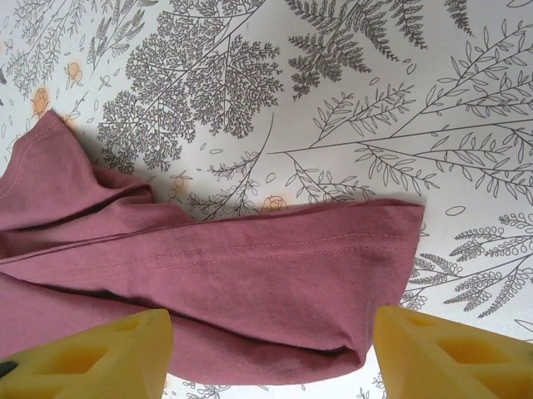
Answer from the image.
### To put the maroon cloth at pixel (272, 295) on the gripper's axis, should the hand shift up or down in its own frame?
Down

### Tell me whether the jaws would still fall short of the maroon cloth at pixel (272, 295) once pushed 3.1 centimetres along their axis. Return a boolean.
True

